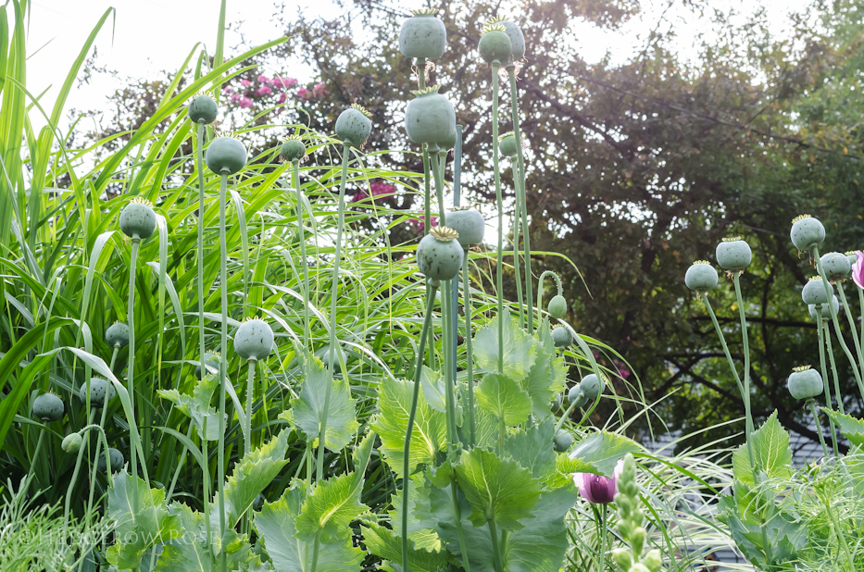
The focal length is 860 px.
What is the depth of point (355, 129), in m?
0.999
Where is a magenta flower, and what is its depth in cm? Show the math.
Position in the image: (598, 485)
Endpoints: (579, 492), (623, 469)
Size in the image = sqrt((623 - 579)^2 + (492 - 469)^2) = 50 px
Actual size ≈ 6.5 cm
Distance = focal length * actual size / size in the image = 860 * 6.5 / 50 = 111.8 cm
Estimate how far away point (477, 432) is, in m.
0.919
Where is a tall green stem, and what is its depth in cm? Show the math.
Position in the image: (331, 306)
Endpoints: (313, 569), (346, 143)
Size in the image = sqrt((346 - 313)^2 + (569 - 143)^2) = 427 px
Actual size ≈ 45.6 cm
Distance = focal length * actual size / size in the image = 860 * 45.6 / 427 = 91.8 cm
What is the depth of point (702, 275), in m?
1.126
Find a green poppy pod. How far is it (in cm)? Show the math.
Position in the image: (430, 118)
Endpoints: (430, 87), (430, 150)
Size in the image = 150 - 87 = 63 px
Actual size ≈ 5.8 cm
Distance = focal length * actual size / size in the image = 860 * 5.8 / 63 = 79.2 cm
